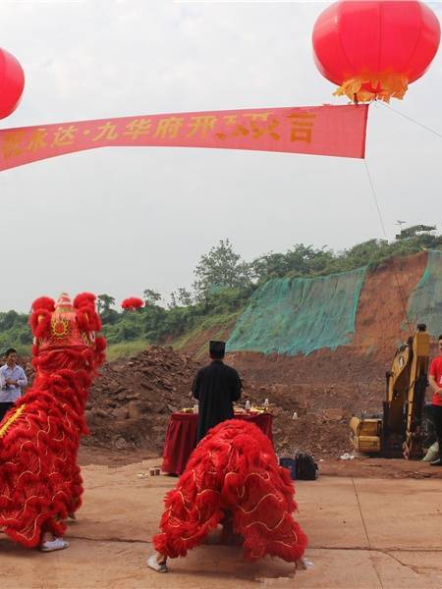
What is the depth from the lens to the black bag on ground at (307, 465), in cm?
759.0
